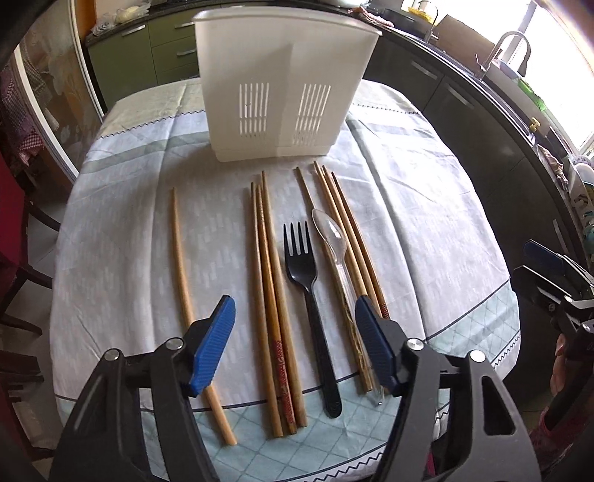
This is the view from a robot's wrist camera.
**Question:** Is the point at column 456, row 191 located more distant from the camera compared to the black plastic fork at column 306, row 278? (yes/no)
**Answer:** yes

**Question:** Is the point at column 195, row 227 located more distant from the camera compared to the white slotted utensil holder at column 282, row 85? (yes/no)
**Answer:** yes

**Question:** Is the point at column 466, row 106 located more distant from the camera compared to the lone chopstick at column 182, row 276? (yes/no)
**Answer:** yes

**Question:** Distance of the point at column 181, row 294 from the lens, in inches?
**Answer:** 6.5 inches from the camera.

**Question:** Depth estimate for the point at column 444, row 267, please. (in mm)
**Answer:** It's about 217 millimetres away.

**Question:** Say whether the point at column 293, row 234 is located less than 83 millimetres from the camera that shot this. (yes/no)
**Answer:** no

